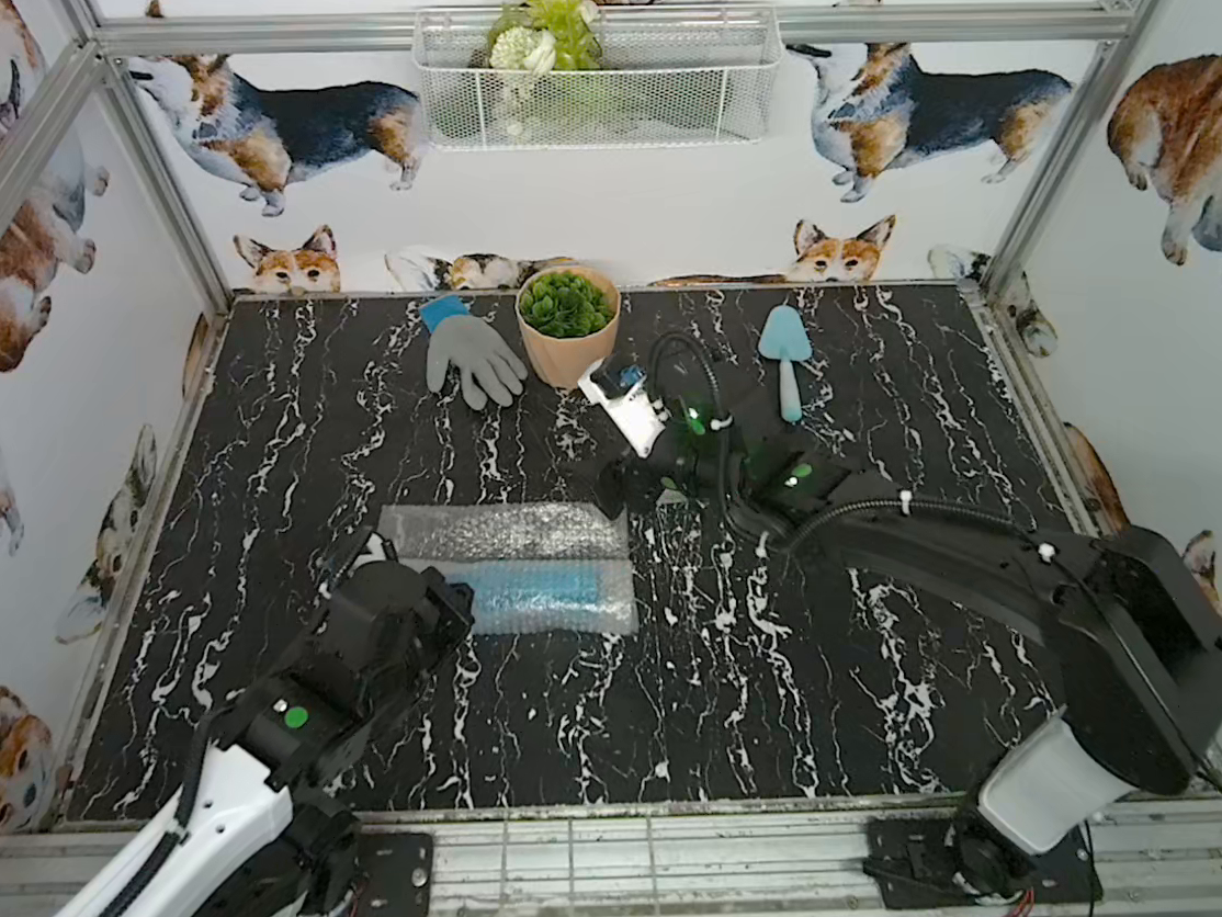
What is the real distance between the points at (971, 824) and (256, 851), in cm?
55.2
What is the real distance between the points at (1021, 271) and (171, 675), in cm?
124.9
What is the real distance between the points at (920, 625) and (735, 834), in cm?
30.3
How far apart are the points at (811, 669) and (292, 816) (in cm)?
54.8
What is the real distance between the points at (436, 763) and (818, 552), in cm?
46.2
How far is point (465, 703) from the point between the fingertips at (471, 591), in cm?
13.5
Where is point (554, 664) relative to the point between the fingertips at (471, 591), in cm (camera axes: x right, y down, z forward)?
8.2, 9.7, 6.6
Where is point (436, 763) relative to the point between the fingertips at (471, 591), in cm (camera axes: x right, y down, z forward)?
-3.5, 17.2, -0.1
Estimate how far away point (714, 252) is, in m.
1.257
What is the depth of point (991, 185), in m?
1.153
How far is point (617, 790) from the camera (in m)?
0.805
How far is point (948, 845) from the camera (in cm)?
75.8
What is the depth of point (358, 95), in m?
1.027
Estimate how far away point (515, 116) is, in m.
0.904
